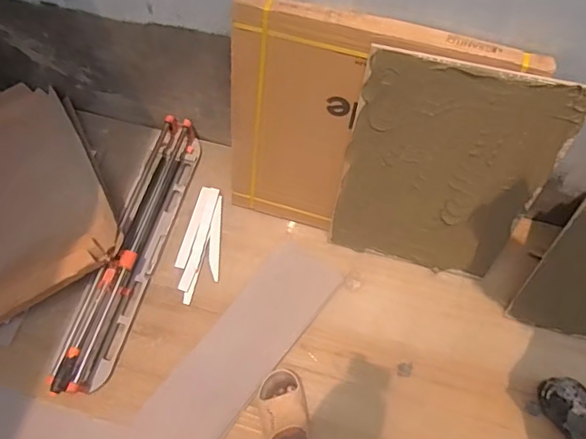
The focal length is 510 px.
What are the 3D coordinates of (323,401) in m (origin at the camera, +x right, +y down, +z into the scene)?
(0.072, 0.433, 1.224)

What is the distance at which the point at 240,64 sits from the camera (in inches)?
42.07

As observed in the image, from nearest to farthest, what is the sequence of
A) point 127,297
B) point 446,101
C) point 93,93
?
1. point 446,101
2. point 127,297
3. point 93,93

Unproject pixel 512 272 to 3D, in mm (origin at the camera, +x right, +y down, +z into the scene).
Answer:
(548, 132, 1303)

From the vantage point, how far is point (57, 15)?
1188mm

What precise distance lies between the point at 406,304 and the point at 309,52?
0.664m

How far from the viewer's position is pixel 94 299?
120.9 cm

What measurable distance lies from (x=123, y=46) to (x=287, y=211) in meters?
0.576

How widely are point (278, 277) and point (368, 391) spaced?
0.354 metres

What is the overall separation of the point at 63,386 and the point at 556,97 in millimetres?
1152

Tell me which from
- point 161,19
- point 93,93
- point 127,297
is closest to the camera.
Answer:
point 161,19

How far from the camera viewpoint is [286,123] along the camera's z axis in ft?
3.796

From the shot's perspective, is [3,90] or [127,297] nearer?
[127,297]

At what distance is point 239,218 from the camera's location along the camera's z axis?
1.403 metres

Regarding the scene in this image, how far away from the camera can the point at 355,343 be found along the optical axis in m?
1.275

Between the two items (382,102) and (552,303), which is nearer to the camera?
(382,102)

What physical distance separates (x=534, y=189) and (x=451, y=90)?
0.300 metres

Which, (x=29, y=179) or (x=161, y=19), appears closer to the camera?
(x=161, y=19)

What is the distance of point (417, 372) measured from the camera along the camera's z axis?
1246mm

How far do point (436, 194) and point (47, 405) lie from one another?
1.011m

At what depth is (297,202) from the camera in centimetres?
133.7

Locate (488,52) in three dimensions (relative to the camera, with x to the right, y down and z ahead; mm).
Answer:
(345, -295, 919)

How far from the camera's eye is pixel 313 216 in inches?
52.92
